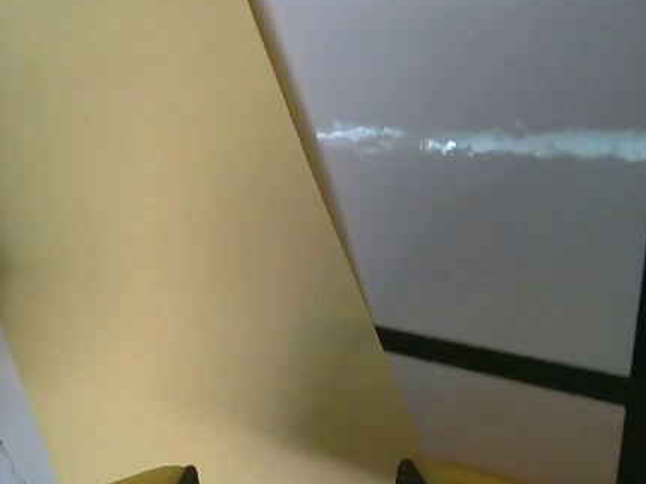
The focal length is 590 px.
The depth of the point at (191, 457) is 12.4 centimetres.
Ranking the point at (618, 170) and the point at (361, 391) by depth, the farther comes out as the point at (361, 391).
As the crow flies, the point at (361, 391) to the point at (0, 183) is 11.4 centimetres.
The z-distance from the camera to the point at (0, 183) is 15.1 centimetres.
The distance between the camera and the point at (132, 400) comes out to 13.3 centimetres.
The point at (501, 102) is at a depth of 7.6 centimetres.
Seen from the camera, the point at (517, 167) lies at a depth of 7.6 centimetres.
